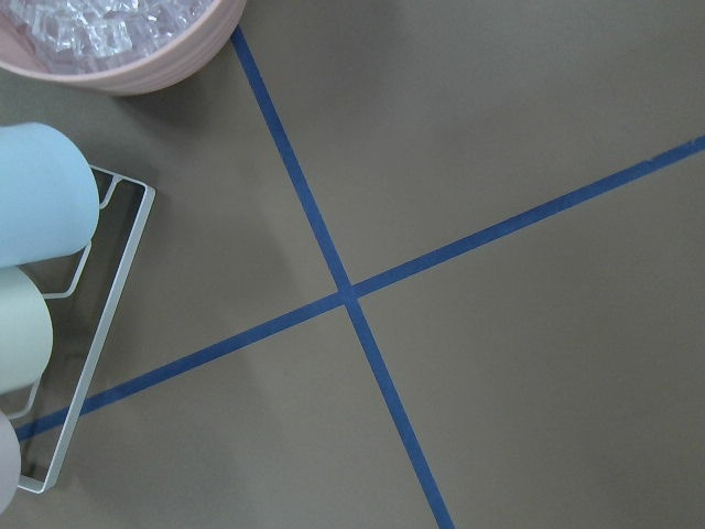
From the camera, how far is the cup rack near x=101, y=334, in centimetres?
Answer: Approx. 38.4 cm.
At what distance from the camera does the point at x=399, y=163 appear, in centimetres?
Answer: Approx. 37.9 cm.
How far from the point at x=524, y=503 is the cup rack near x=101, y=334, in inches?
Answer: Approx. 13.1 in.
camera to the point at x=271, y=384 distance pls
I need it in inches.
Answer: Approx. 14.9 in.
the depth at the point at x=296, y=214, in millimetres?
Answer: Approx. 383 mm.
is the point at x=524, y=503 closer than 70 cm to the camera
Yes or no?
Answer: Yes.
